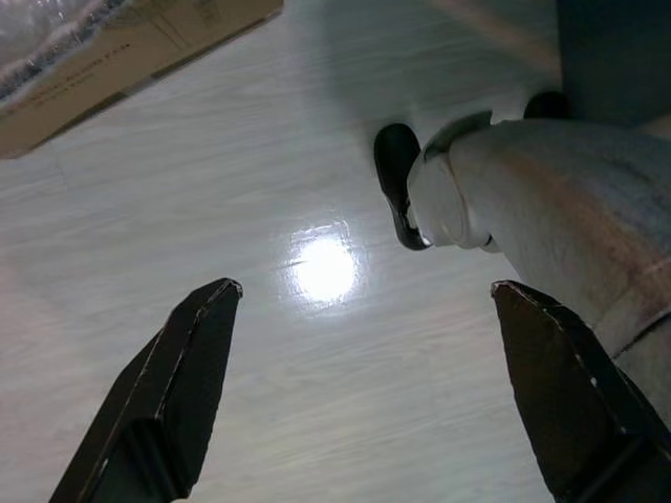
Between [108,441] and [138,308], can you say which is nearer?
[108,441]

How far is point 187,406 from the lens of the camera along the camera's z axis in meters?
0.08

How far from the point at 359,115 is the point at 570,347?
58.9 cm

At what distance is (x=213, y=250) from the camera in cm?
63.8

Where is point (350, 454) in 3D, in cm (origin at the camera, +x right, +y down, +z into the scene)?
(2.0, 35.5, 73.9)

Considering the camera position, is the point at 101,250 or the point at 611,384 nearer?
the point at 611,384

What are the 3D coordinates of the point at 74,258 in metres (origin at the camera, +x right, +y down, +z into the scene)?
(-0.389, 0.013, 0.627)

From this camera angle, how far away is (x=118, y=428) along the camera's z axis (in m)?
0.07

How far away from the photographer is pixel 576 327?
8.3cm

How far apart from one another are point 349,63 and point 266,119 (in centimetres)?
14.1

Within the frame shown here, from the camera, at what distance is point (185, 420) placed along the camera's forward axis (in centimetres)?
7.6

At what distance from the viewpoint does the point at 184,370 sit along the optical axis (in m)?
0.08

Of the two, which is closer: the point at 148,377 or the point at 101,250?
the point at 148,377

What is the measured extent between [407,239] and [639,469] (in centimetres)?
58.3

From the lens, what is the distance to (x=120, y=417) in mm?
66

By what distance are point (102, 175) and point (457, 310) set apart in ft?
1.92

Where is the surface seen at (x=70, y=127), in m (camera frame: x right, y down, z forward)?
(-0.371, -0.170, 0.589)

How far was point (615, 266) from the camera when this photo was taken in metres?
0.13

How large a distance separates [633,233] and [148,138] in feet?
2.03

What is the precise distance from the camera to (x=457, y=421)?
29.68 inches

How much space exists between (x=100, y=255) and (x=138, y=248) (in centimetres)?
5.7
